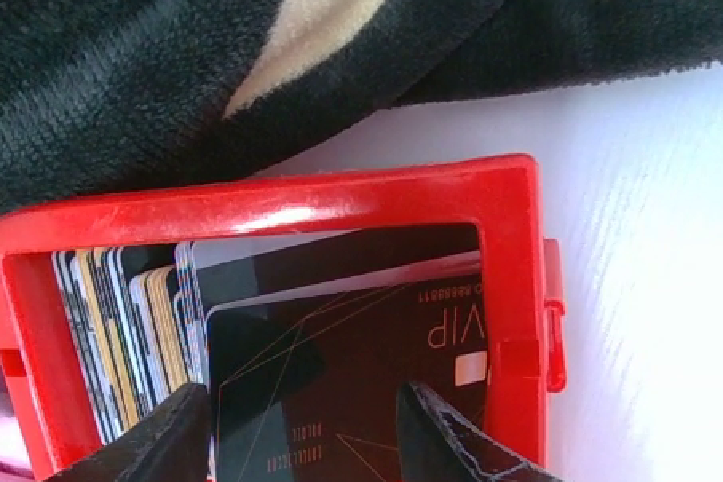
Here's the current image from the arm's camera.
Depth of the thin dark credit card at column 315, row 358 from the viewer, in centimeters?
13.8
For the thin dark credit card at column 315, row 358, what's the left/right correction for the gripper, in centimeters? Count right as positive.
0.3
